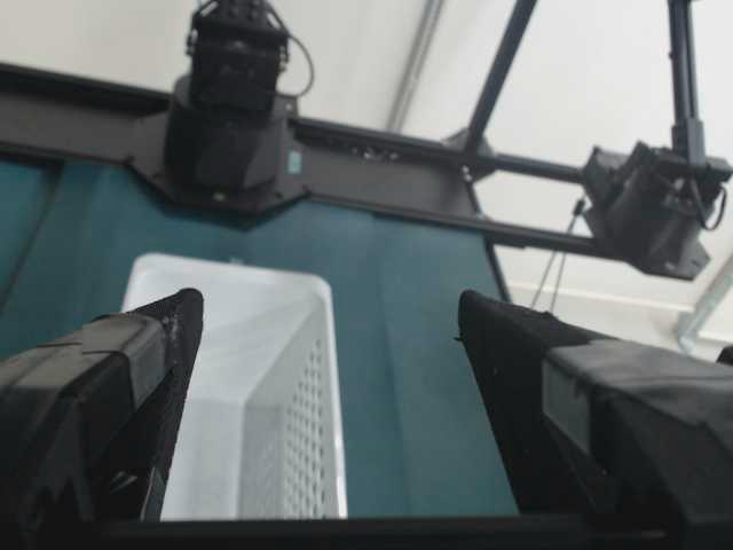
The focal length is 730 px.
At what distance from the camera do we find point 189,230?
73.8 centimetres

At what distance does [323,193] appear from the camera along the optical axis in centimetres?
84.1

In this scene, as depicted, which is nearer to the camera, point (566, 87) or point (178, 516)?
point (178, 516)

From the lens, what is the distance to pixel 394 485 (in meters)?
0.57

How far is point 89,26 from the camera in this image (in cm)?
138.9

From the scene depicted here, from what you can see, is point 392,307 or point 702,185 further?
point 702,185

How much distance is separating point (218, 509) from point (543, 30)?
1.25m

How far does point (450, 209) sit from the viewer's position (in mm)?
898

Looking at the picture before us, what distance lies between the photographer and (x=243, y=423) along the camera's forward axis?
581mm

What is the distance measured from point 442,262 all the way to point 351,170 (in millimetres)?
181

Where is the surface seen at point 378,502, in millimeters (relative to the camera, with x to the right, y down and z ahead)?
(19, 177, 554)

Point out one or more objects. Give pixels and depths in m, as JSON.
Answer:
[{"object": "basket", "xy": [335, 401], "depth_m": 0.451}]

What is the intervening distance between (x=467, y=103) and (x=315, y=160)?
0.73 meters

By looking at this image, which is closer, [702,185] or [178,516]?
[178,516]

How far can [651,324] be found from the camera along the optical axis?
201.5cm

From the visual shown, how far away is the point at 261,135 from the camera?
758mm

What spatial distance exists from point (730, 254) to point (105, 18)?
1.57 m

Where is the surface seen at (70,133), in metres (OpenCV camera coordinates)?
(-0.311, -0.151, 0.800)
